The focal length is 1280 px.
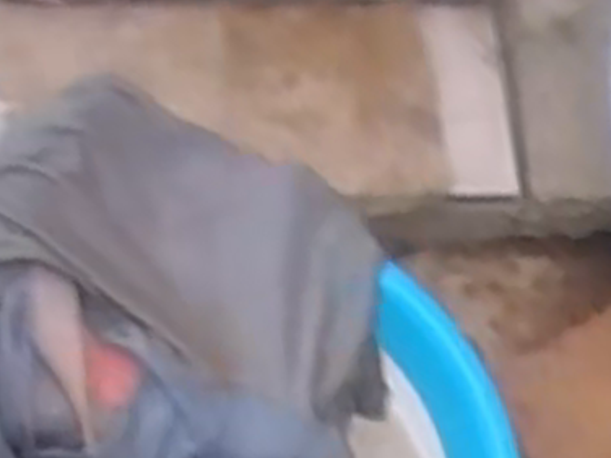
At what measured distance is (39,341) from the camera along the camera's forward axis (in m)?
0.444

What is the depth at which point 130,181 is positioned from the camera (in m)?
0.469

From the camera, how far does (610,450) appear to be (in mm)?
815

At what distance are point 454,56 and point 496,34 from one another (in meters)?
0.036

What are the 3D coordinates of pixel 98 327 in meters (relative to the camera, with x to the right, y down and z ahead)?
(-0.074, 0.035, 0.451)

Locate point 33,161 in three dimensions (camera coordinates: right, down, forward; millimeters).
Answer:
(-97, -24, 451)

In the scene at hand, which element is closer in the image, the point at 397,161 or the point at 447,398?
the point at 447,398

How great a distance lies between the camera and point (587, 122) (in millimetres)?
845

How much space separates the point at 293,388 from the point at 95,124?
0.121 metres

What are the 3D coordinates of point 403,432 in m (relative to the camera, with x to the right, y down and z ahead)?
(0.055, 0.115, 0.724)

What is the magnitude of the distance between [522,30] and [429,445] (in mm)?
302

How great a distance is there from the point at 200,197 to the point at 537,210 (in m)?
0.412

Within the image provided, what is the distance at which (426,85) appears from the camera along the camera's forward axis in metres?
0.844

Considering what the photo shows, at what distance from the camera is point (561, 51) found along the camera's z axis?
88.1 cm

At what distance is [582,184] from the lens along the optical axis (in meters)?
0.833

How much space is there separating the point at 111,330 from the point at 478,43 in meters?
0.480

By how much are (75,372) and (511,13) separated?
51.6 cm

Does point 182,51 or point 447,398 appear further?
point 182,51

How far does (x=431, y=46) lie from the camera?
0.854m

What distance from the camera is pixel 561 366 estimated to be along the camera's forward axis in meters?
0.836
